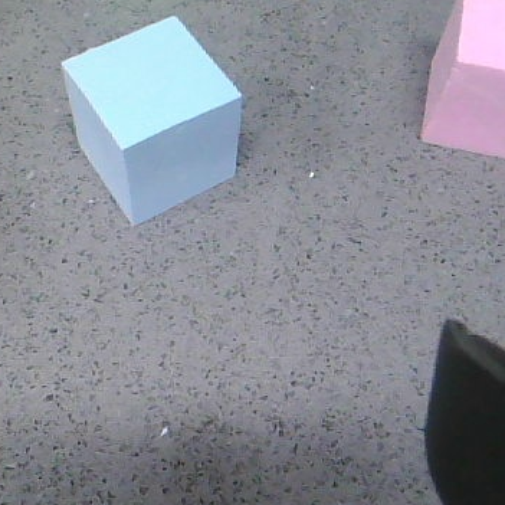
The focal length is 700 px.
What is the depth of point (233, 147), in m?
0.337
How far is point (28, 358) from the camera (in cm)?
30.5
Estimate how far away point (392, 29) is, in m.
0.419
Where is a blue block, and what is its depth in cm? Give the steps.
Pixel: (157, 111)
Endpoints: (120, 39), (197, 193)
Apparent size = √((197 − 120)² + (193 − 39)²) = 172 px
True size ≈ 8.1 cm
Depth = focal length × true size / apparent size = 700 × 8.1 / 172 = 33.0 cm
